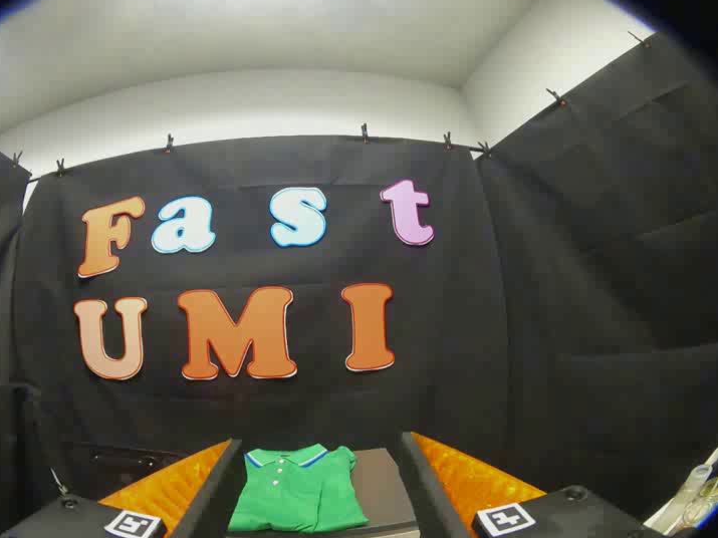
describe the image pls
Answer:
A gripper with two orange fingers faces a folded green polo shirt, with big colourful letters spelling "Fast UMI" on a black cloth backdrop behind it.
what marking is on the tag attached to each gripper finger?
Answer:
a black and white square marker pattern
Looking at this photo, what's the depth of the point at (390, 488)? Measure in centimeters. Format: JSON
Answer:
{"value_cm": 42.0}
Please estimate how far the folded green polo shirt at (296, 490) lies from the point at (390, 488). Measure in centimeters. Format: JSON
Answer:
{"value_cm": 16.7}
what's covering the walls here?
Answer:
black fabric, clipped up along the top
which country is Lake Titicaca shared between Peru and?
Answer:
Lake Titicaca is shared between Peru and Bolivia.
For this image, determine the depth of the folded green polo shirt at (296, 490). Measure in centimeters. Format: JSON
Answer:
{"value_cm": 35.0}
